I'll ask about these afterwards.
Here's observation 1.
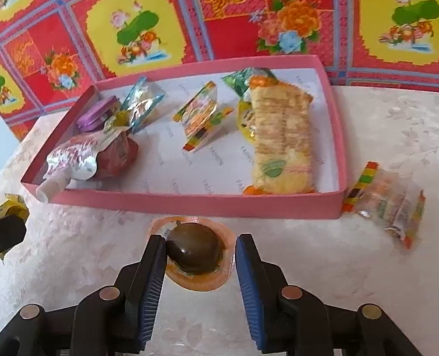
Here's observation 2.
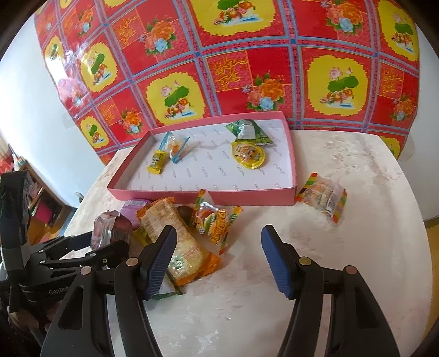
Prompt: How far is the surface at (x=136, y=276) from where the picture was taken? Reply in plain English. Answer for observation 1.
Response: Its depth is about 8.7cm.

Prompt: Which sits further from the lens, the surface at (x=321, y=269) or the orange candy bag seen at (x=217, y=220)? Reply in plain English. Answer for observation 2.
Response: the orange candy bag seen at (x=217, y=220)

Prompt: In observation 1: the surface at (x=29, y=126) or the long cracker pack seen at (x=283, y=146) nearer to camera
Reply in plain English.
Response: The long cracker pack seen at (x=283, y=146), it seems.

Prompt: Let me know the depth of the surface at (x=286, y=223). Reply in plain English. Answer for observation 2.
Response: I'd say 16.4cm.

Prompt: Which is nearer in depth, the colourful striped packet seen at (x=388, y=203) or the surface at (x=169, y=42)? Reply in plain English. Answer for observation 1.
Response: The colourful striped packet seen at (x=388, y=203) is in front.

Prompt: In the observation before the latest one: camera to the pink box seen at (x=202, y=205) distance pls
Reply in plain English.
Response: Estimated at 17.3cm.

